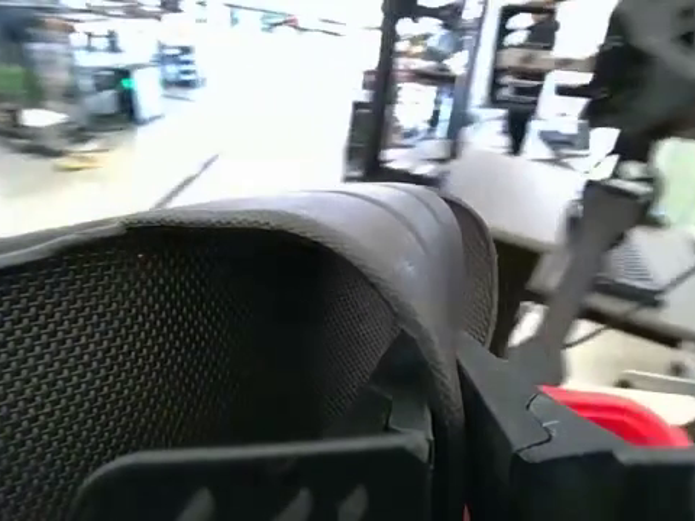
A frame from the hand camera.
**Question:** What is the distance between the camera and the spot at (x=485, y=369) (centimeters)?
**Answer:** The spot at (x=485, y=369) sits about 8.1 centimeters away.

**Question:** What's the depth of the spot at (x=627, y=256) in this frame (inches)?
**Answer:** About 37.9 inches.

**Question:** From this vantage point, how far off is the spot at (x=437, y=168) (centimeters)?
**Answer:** Estimated at 103.1 centimeters.

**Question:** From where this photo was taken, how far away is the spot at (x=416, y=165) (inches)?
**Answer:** Approximately 40.7 inches.

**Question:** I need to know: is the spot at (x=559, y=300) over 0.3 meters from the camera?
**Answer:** yes

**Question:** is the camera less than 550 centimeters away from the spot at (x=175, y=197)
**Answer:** yes

